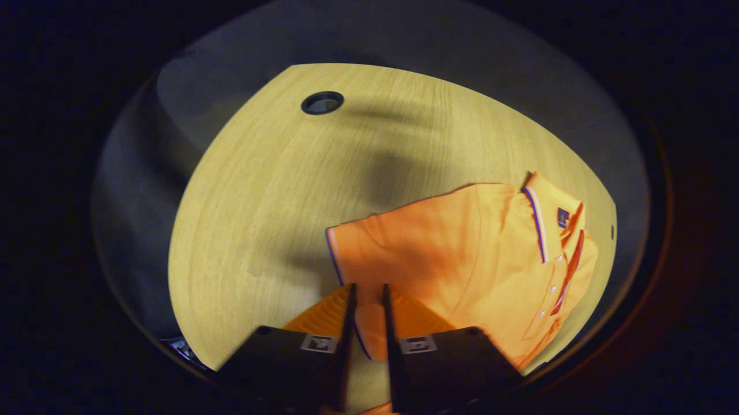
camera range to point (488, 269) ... 6 inches.
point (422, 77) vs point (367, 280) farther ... Point (422, 77).
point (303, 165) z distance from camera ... 7 inches.
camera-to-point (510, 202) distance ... 6 inches.
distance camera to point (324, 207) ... 6 inches.
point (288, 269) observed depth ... 6 inches.
